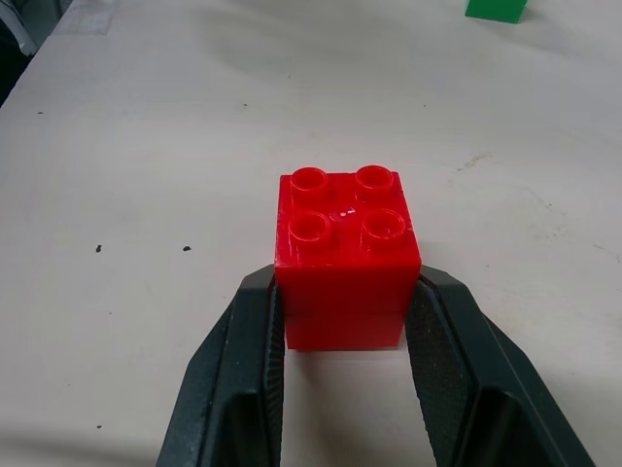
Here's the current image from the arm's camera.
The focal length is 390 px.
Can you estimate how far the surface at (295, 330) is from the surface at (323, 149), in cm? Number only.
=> 8.0
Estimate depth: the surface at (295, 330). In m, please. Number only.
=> 0.093
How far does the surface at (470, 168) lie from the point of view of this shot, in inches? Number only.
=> 5.7
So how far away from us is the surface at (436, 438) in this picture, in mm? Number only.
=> 72
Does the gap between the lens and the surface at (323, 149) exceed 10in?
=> no
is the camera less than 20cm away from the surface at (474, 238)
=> yes
